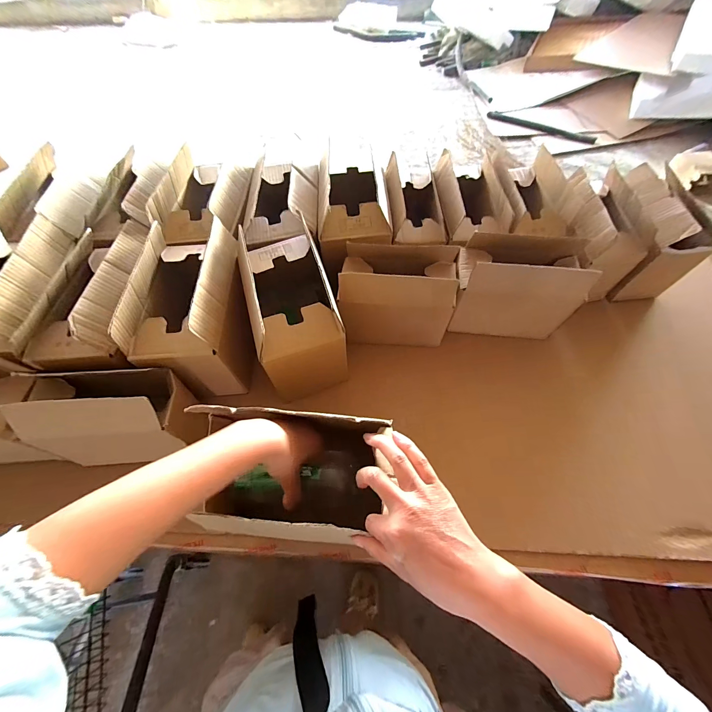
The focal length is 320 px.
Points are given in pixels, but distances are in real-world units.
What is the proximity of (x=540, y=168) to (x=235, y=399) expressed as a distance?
746 mm

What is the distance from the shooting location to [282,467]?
323 millimetres

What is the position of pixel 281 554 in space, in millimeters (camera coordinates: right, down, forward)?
(-108, 285, 460)

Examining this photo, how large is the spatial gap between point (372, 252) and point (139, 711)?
143.8 cm

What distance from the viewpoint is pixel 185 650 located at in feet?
3.38

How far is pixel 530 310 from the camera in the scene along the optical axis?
607 mm

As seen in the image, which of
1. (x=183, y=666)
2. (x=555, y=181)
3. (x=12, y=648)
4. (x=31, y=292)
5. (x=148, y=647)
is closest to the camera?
(x=12, y=648)

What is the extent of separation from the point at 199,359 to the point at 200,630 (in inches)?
44.25

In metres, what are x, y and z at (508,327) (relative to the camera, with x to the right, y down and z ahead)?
(0.309, -0.061, 0.660)

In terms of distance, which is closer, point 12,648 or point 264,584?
point 12,648

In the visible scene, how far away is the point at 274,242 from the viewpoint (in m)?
0.57

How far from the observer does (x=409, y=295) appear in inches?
20.69

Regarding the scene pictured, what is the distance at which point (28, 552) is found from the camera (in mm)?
183

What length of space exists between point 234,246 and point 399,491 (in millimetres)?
481

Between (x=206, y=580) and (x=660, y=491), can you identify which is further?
(x=206, y=580)

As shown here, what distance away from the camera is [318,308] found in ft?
1.55

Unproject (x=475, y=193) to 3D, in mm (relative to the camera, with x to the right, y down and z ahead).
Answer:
(246, -336, 664)

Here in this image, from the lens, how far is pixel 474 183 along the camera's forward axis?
2.158ft

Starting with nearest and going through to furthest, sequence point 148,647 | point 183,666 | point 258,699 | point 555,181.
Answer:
1. point 258,699
2. point 555,181
3. point 148,647
4. point 183,666

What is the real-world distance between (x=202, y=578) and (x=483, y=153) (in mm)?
2736

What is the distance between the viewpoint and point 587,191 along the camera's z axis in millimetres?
585

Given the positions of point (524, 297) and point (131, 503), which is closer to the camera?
point (131, 503)

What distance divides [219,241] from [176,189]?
0.22 m
